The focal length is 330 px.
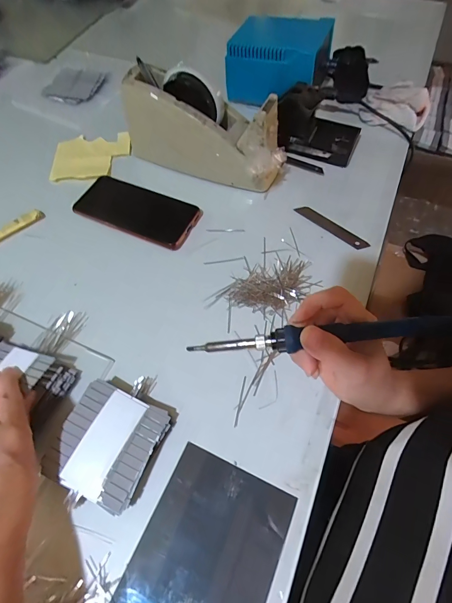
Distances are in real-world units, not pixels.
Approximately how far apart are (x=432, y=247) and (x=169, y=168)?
495 mm

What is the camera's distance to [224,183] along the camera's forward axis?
461mm

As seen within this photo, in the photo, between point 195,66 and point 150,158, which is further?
point 195,66

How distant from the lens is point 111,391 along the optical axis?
304 mm

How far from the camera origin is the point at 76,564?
261 mm

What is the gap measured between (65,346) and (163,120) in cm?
30.7

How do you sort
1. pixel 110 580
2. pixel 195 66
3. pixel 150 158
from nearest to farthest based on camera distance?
pixel 110 580 → pixel 150 158 → pixel 195 66

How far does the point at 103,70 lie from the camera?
603 millimetres

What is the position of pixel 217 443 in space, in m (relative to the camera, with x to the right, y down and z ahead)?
(-0.008, 0.131, 0.303)

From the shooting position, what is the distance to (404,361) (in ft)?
1.953

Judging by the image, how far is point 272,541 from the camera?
10.45 inches

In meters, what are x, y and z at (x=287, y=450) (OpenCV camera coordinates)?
(0.056, 0.136, 0.299)

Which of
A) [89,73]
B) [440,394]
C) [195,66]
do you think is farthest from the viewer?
[195,66]

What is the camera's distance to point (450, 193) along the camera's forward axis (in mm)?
1378

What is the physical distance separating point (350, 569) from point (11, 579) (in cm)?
23.3

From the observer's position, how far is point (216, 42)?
0.838 metres

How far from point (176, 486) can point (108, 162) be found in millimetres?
441

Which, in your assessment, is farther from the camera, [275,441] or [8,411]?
[275,441]

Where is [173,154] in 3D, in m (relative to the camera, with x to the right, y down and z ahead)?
(-0.074, -0.207, 0.462)

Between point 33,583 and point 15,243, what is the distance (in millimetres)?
357

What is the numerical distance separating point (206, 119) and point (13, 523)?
0.443m

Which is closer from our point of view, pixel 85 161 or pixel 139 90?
pixel 139 90

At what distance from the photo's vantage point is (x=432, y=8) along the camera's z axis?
0.754 meters
